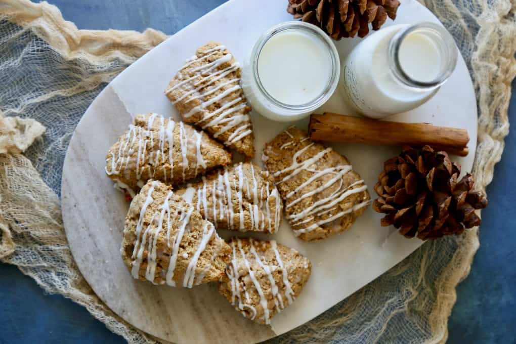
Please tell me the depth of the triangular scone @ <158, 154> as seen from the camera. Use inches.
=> 18.5
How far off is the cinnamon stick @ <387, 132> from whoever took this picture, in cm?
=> 48.7
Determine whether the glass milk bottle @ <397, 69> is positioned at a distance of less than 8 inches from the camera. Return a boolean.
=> False
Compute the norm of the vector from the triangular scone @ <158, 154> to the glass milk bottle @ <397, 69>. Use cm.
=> 16.4
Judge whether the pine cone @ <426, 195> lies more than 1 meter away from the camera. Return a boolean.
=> False
